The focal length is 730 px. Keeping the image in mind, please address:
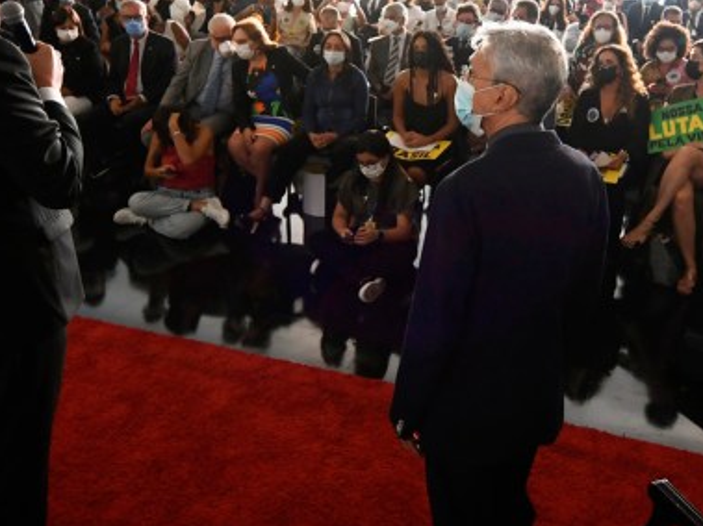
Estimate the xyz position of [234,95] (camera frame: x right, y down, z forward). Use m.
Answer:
(-0.78, -1.19, 5.04)

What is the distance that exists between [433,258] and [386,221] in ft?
9.78

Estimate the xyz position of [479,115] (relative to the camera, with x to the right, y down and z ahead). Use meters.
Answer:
(0.30, -0.35, 1.65)

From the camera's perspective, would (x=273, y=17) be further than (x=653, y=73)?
Yes

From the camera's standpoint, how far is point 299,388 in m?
3.33

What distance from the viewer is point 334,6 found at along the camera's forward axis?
626cm

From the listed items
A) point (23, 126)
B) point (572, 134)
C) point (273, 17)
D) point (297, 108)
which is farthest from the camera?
point (273, 17)

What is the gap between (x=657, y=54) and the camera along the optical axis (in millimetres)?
4292

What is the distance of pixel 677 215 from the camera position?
161 inches

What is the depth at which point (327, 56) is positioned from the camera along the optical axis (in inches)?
188

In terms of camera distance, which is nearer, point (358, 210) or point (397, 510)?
point (397, 510)

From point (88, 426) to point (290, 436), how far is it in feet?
2.62

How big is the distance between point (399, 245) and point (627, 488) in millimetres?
2298

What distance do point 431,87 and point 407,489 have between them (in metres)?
2.67

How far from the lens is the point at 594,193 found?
5.42ft

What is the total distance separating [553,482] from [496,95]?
169cm

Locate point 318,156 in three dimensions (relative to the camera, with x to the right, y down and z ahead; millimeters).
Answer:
(-200, -743, 4896)

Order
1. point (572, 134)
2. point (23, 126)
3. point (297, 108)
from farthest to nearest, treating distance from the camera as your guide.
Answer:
point (297, 108), point (572, 134), point (23, 126)

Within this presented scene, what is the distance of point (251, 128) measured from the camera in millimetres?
5011

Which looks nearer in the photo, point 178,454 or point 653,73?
point 178,454

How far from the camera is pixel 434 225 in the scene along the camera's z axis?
160cm

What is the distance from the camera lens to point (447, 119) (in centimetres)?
459

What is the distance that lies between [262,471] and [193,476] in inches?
9.5
